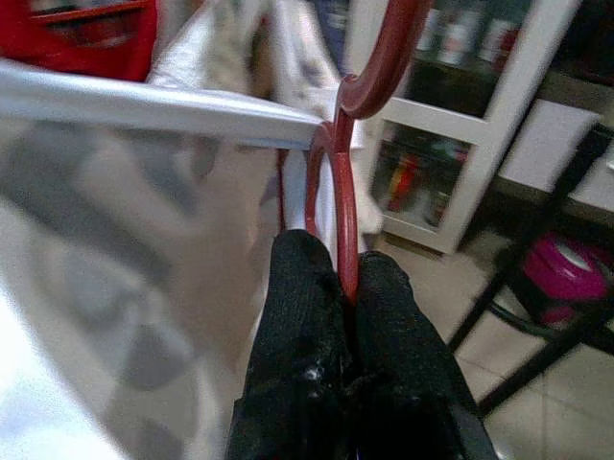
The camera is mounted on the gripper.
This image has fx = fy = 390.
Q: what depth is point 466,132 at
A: 911 millimetres
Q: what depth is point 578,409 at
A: 896 millimetres
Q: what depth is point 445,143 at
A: 978 millimetres
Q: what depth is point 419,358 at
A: 61 millimetres
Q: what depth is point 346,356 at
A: 66 millimetres
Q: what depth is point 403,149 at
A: 1053 millimetres
